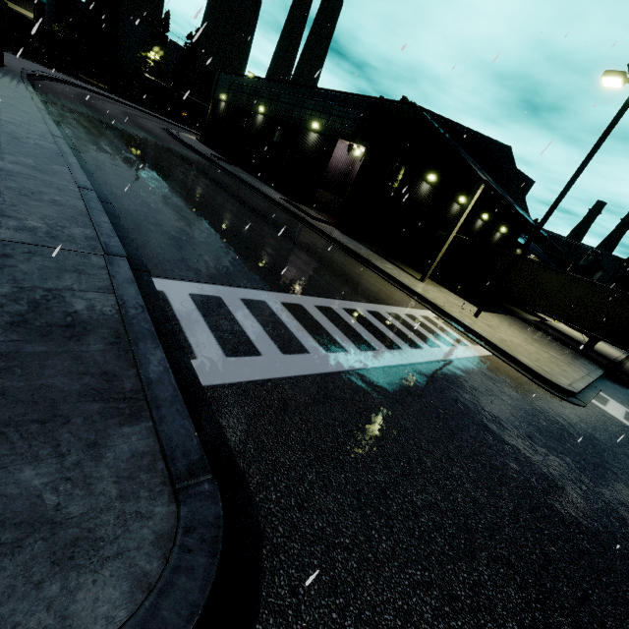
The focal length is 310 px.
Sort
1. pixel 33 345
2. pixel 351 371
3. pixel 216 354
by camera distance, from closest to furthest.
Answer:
1. pixel 33 345
2. pixel 216 354
3. pixel 351 371

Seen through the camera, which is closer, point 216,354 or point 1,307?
point 1,307

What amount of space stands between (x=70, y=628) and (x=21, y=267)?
4.09 m

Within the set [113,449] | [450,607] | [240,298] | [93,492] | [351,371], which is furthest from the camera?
[240,298]

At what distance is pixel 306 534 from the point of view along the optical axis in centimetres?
288

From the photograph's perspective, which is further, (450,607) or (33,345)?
(33,345)

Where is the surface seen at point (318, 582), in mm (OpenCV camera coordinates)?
(36, 2202, 2586)

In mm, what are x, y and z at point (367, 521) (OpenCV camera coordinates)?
(545, 2146, 3262)

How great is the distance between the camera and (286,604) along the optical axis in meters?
2.36

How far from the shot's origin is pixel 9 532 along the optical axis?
1.88m

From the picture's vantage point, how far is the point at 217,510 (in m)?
2.45

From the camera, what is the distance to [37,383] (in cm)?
276

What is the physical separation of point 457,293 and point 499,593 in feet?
79.1

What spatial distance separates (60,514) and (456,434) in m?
5.41

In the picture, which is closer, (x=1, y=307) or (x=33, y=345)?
(x=33, y=345)

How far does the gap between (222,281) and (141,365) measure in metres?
3.67

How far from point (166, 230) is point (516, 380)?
35.9 ft

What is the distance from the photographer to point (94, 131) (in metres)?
16.3

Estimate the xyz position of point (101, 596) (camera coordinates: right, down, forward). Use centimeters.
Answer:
(-122, 162, 181)

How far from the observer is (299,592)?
247 cm

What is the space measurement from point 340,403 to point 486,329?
10698mm

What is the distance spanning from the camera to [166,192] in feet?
38.1

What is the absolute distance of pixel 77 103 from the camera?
23.2m
